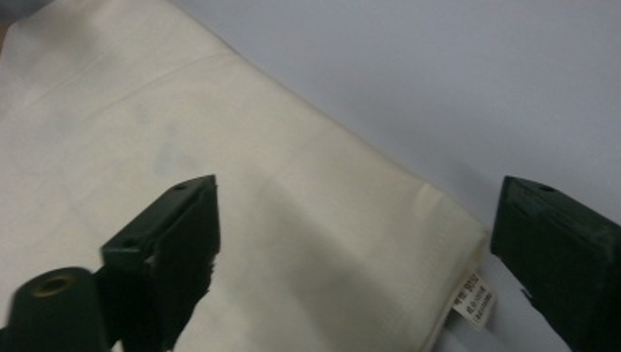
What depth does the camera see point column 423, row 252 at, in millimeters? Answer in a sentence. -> The camera sees point column 423, row 252 at a depth of 124 mm.
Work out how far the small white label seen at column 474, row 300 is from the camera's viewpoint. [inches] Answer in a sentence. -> The range from the camera to the small white label seen at column 474, row 300 is 4.5 in.
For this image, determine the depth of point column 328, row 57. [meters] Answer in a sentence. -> Point column 328, row 57 sits 0.176 m from the camera.
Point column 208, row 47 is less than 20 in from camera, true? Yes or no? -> yes
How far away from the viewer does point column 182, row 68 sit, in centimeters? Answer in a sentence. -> Looking through the camera, point column 182, row 68 is about 18.9 cm away.
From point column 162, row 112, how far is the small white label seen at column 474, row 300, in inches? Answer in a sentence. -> distance from point column 162, row 112 to the small white label seen at column 474, row 300 is roughly 6.3 in
